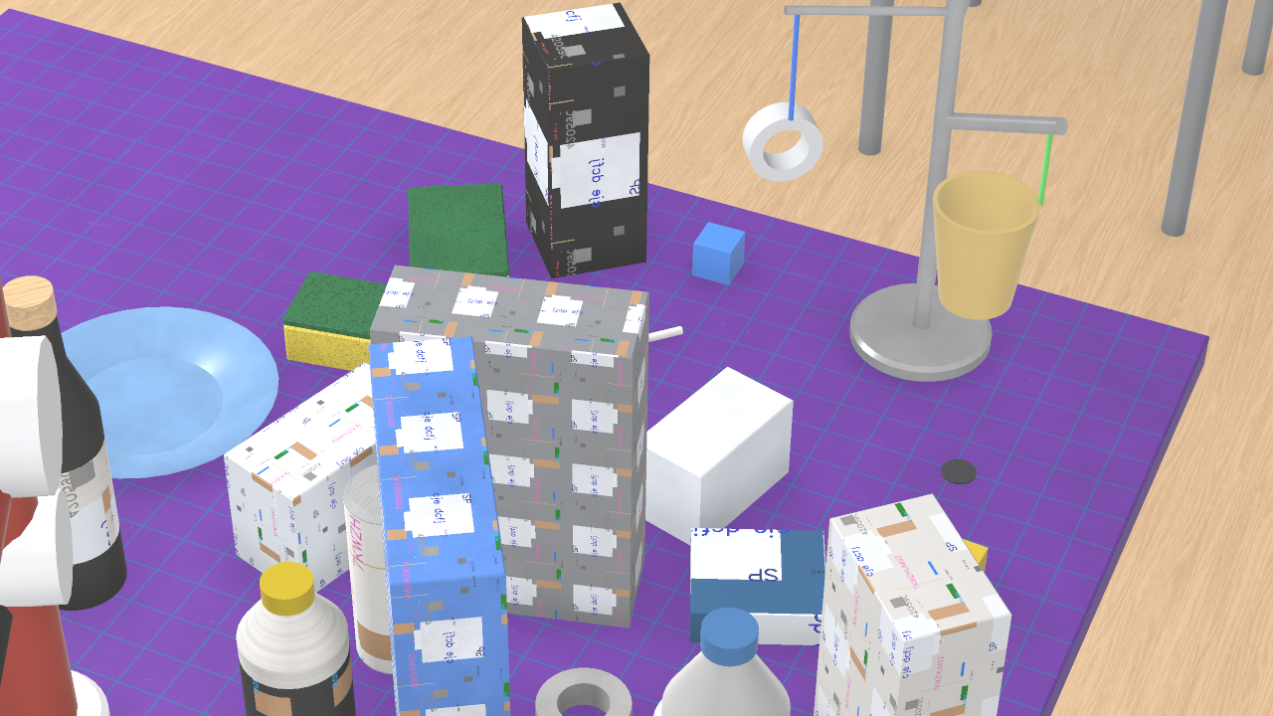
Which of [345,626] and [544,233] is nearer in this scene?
[345,626]

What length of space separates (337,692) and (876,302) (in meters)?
0.551

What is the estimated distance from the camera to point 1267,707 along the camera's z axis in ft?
7.702

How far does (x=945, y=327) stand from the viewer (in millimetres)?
1770

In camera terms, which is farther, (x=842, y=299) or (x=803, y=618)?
(x=842, y=299)

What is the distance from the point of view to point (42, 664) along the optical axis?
4.587 feet

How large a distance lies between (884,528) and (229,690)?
41.9cm

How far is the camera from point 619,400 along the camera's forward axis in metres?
1.439

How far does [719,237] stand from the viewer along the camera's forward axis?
5.984ft

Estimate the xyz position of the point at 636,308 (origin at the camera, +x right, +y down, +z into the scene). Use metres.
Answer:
(0.000, -0.029, 1.452)

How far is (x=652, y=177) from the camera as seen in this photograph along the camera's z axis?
2997 millimetres

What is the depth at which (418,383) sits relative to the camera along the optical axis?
1.312m

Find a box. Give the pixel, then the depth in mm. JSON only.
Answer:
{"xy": [716, 454], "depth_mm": 1587}

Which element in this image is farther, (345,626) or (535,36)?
(535,36)

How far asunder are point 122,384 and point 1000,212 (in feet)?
2.010

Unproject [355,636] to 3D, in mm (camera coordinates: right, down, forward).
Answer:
(-175, 173, 1550)

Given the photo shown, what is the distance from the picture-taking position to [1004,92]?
10.323 ft

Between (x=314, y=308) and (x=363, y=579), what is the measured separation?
318mm
